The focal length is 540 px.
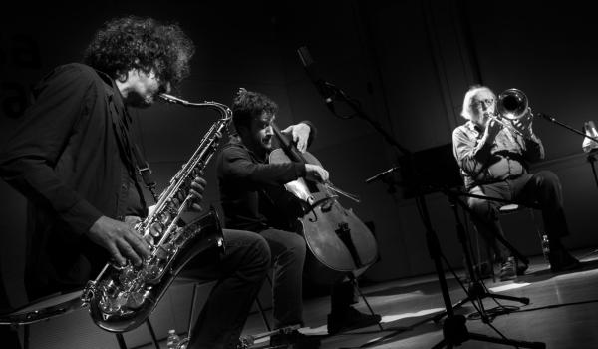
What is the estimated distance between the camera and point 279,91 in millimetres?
7090

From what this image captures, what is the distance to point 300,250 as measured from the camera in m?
3.36

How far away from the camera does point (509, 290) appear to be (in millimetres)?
3779

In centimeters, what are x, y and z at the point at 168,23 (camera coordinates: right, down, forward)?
(-139, -161, 580)

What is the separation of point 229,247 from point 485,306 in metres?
1.80

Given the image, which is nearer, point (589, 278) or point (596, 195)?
point (589, 278)

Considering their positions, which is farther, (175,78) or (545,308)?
(545,308)

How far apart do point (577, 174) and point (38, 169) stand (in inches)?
212

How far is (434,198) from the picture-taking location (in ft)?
20.5

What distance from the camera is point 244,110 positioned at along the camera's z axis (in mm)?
3666

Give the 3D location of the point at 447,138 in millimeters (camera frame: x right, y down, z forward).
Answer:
(1702, -418, 6250)

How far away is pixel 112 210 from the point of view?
1.92 metres

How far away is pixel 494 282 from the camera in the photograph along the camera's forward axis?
4.33 meters

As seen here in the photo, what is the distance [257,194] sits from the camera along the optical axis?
361 centimetres

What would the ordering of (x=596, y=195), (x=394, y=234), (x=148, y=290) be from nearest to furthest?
(x=148, y=290) → (x=596, y=195) → (x=394, y=234)

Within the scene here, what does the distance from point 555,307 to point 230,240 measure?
1.78m

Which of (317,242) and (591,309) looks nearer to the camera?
(591,309)

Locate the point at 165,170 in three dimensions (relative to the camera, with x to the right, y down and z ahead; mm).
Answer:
(-1347, -45, 5504)

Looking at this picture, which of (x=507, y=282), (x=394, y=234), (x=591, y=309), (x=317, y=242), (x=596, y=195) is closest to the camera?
(x=591, y=309)

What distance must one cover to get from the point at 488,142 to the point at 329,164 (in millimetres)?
2639

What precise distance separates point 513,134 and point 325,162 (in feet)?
8.56

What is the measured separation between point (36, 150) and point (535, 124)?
5328 mm

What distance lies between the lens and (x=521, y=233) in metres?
5.77
